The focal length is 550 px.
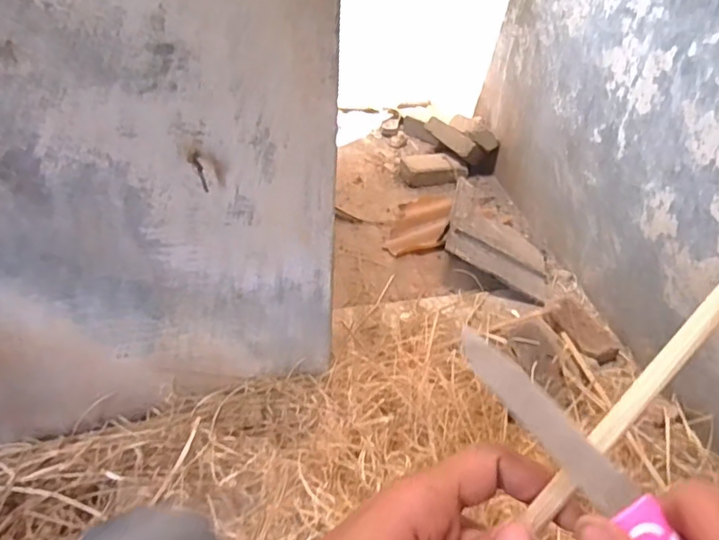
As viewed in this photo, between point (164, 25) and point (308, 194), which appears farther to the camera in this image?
point (308, 194)

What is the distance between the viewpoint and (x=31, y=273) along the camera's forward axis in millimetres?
819

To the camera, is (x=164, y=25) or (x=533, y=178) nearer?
(x=164, y=25)

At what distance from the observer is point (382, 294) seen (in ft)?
4.395

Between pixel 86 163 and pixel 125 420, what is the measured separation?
0.501m

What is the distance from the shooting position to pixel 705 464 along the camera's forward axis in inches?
38.88

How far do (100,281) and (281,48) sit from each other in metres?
0.429

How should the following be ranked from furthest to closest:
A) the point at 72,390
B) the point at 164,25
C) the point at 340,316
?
1. the point at 340,316
2. the point at 72,390
3. the point at 164,25

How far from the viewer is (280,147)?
0.751 metres

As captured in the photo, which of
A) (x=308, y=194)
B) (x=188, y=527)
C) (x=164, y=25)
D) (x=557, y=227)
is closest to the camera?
(x=188, y=527)

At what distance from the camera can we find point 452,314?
1.282 metres

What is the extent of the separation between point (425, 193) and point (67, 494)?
1.139m

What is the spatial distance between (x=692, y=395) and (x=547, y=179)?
0.678 metres

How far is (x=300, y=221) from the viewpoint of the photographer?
0.836 meters

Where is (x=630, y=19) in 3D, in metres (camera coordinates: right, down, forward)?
(0.585, -0.541, 1.080)

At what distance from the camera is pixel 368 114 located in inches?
79.82

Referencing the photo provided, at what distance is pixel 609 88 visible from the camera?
117.2 cm

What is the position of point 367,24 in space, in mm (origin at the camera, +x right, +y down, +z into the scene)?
(35, -885, 1902)

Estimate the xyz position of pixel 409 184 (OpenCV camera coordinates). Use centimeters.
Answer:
(16.0, -26.6, 165.1)

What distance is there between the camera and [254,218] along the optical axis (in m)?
0.820

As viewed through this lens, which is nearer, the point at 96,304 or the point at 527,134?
the point at 96,304

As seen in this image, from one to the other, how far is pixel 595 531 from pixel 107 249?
0.737 metres

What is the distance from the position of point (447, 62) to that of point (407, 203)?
2.389 ft
